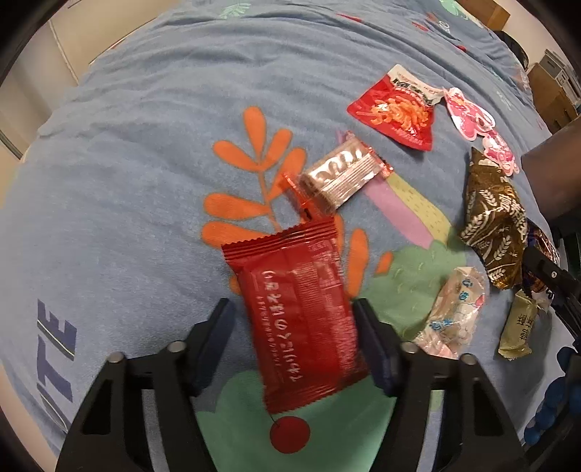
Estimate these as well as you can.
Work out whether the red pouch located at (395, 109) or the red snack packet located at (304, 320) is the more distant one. the red pouch
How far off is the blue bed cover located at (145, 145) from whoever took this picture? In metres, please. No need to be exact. 0.11 metres
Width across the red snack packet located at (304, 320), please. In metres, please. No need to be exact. 0.04 metres
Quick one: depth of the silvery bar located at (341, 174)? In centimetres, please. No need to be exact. 11 centimetres
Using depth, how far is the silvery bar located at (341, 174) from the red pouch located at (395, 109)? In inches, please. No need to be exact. 4 inches
